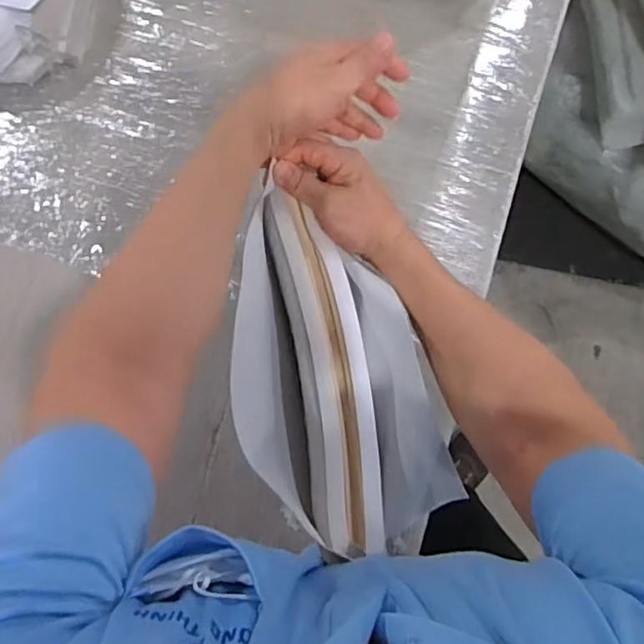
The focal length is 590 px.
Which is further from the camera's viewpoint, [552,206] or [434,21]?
[552,206]

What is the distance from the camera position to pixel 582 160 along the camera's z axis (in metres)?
1.308

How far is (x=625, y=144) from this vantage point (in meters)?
1.222

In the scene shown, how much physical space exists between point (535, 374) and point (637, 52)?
3.071 ft

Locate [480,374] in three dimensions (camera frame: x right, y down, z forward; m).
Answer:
(0.127, 0.042, 0.473)

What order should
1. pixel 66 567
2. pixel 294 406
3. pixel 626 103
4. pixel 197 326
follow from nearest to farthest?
pixel 66 567 < pixel 197 326 < pixel 294 406 < pixel 626 103

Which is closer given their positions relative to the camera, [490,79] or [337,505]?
[337,505]

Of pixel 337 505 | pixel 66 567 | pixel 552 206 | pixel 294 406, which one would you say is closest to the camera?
pixel 66 567

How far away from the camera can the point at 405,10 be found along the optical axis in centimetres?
80.0

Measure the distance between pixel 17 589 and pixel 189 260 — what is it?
0.801 ft

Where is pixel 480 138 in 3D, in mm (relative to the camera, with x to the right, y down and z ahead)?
(205, -237, 771)

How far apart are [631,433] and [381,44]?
3.838ft

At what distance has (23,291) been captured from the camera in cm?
78.7

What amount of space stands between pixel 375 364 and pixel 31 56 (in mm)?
618

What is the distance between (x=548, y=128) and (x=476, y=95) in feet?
2.120

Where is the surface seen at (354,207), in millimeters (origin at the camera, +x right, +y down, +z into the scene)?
(28, -98, 510)

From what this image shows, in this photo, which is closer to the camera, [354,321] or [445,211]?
[354,321]

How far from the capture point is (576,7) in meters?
1.207

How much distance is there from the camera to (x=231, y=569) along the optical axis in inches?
13.18

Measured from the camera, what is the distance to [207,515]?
70.6cm

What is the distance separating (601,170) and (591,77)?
0.634ft

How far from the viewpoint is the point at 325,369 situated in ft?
1.718

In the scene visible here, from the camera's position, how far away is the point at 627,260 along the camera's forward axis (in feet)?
4.687
